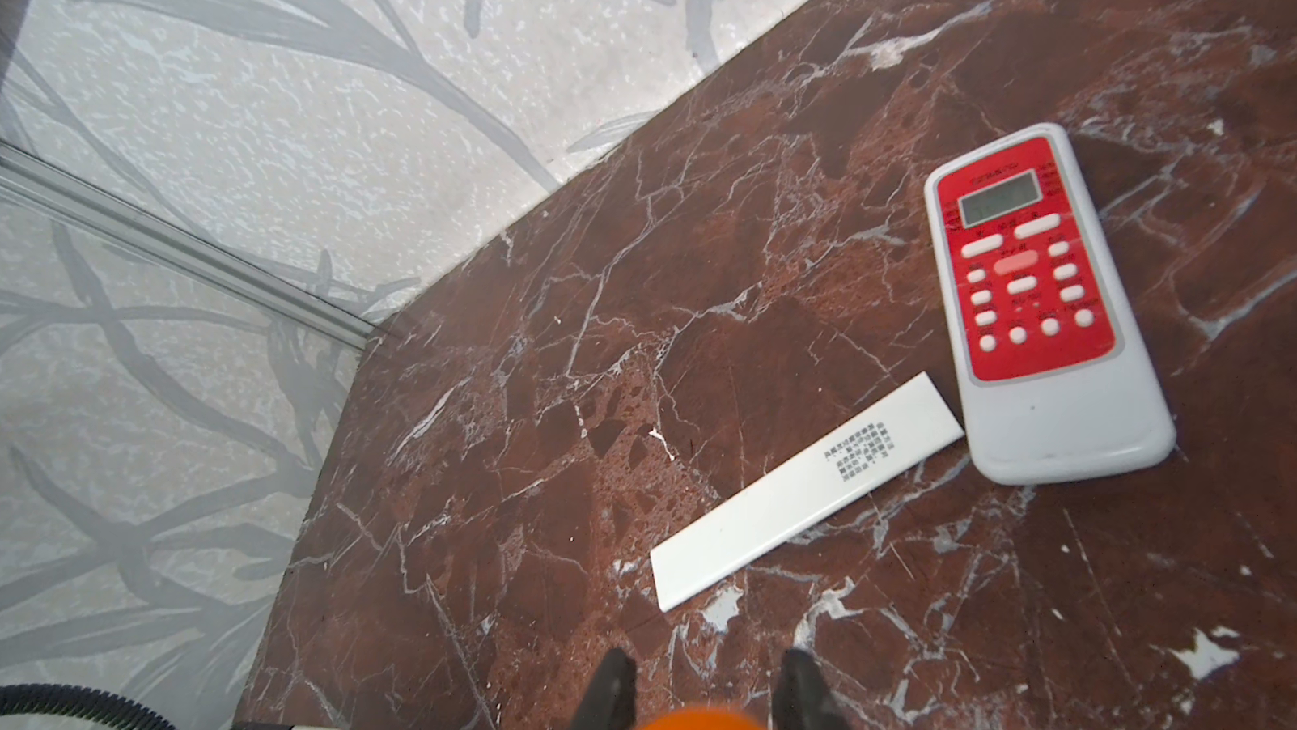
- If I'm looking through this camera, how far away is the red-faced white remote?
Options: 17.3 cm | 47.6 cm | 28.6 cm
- 17.3 cm
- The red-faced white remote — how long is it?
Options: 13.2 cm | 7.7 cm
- 13.2 cm
